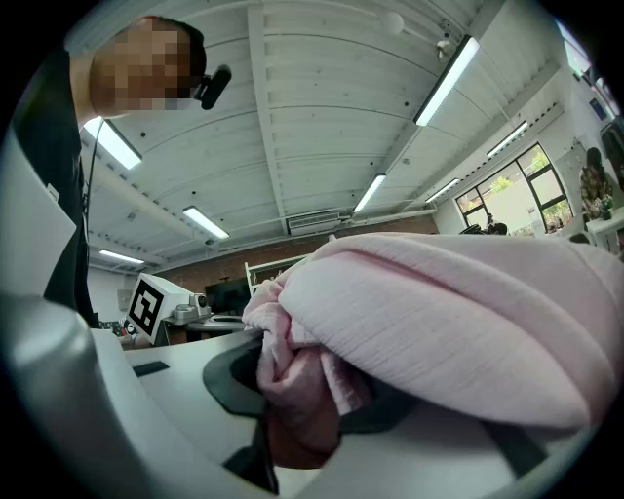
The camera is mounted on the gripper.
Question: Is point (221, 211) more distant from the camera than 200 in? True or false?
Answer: false

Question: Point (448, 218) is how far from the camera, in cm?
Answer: approximately 438.4 cm

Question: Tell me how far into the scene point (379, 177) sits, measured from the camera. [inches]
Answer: approximately 93.3 in

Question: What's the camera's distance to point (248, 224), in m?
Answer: approximately 3.689 m

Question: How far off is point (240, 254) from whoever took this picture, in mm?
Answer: approximately 4301 mm

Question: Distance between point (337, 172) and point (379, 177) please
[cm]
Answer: approximately 80.3 cm

